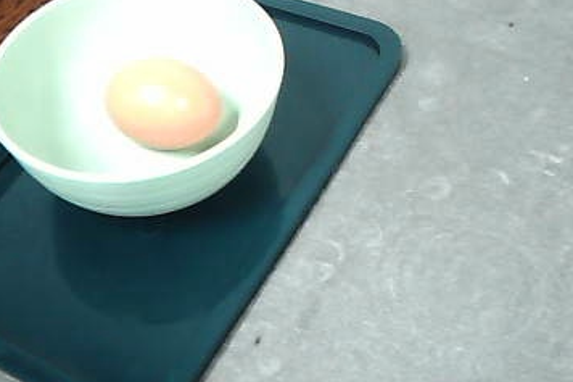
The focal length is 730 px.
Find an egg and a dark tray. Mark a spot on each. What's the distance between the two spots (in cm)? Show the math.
Egg: at (164, 105), depth ≈ 33.8 cm
Dark tray: at (100, 310), depth ≈ 32.4 cm
Difference in the image plane ≈ 9.8 cm
Depth difference = 33.8 - 32.4 = 1.4 cm
Total distance = √(difference in the image plane² + depth difference²) = √(9.8² + 1.4²) = 9.9 cm
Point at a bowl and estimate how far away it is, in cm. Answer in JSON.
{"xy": [50, 70], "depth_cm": 35.6}
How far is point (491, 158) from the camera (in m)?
0.36
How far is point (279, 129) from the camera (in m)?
0.38
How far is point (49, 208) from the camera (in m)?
0.36
